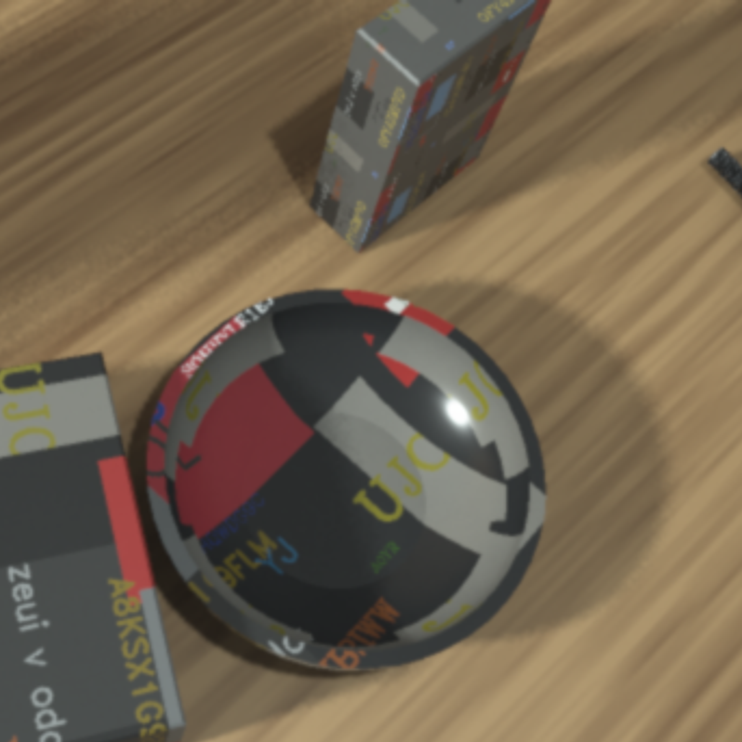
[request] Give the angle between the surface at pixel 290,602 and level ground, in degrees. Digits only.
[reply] 33
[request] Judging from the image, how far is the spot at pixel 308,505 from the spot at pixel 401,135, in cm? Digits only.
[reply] 11
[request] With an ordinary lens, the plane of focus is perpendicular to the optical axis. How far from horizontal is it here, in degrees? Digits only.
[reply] 28
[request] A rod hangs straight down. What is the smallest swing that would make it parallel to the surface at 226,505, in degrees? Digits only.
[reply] 60
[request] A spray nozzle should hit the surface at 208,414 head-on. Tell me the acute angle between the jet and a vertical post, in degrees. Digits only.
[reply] 44
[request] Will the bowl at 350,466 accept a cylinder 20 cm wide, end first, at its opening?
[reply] no
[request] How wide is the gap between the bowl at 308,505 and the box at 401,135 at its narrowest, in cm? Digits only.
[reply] 3
